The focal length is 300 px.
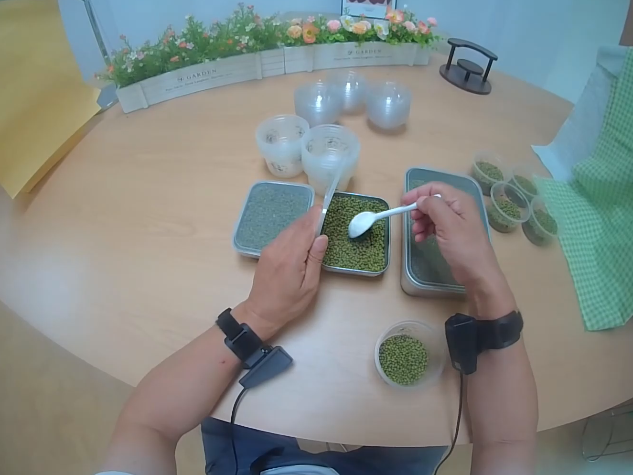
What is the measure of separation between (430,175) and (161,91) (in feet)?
2.341

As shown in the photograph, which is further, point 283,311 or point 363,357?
point 363,357

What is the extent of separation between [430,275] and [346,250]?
0.130 meters

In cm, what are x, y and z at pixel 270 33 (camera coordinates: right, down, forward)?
(-11.9, -52.7, 62.0)

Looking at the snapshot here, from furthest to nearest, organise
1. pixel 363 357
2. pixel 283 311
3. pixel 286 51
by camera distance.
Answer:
pixel 286 51
pixel 363 357
pixel 283 311

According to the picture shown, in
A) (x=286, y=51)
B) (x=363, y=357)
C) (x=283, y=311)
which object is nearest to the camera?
(x=283, y=311)

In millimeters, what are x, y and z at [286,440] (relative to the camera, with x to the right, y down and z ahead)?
(-58, 406, 484)

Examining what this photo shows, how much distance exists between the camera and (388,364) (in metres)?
0.356

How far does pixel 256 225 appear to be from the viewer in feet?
1.453

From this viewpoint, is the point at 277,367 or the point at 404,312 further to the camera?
the point at 404,312

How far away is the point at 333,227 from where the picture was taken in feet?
1.482

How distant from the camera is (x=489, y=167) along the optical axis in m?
0.517

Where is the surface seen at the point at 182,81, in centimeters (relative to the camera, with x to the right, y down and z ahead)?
(-36.5, -42.4, 66.0)

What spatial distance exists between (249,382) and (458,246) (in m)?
0.289

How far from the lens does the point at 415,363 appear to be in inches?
13.81

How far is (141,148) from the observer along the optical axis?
1.879 feet

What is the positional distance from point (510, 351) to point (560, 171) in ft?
1.990

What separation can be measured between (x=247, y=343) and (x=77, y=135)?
2.567 feet

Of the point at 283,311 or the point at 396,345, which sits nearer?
the point at 283,311

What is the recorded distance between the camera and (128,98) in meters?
0.631

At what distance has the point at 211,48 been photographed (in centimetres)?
60.6

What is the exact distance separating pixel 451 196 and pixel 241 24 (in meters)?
0.667

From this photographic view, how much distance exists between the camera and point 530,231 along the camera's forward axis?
45.9 centimetres
